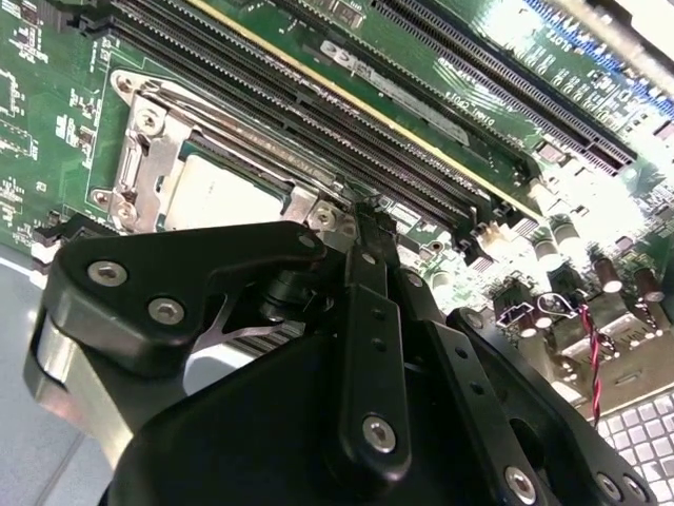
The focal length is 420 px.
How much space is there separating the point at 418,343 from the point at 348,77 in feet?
0.222

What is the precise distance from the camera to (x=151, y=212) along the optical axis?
167mm

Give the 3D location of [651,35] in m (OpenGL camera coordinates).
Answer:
(0.039, 0.027, -0.051)

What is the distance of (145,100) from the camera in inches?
5.40

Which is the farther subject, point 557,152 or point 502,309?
point 502,309

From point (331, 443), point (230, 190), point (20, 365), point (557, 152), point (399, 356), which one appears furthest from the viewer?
point (20, 365)

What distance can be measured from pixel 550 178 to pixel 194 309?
0.121 meters

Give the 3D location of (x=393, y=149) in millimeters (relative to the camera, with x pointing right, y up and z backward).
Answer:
(19, 33, -137)

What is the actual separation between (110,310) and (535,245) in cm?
14.4

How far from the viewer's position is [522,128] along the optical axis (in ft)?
0.425

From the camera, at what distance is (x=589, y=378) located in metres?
0.169

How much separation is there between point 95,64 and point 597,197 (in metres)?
0.175

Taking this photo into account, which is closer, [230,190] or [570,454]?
[570,454]

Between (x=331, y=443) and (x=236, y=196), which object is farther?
(x=236, y=196)

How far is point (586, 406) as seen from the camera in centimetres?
16.6

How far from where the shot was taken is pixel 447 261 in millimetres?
168

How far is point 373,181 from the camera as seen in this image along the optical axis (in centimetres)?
14.7

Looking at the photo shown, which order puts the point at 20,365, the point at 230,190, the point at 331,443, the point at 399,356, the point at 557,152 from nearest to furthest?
the point at 331,443 < the point at 399,356 < the point at 557,152 < the point at 230,190 < the point at 20,365

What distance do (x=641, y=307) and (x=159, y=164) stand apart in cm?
18.8

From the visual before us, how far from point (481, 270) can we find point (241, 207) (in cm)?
9.0

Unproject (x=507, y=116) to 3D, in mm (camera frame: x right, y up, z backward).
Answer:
(53, 41, -128)

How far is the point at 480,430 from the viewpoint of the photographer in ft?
0.235

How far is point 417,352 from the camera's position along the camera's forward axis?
0.327ft
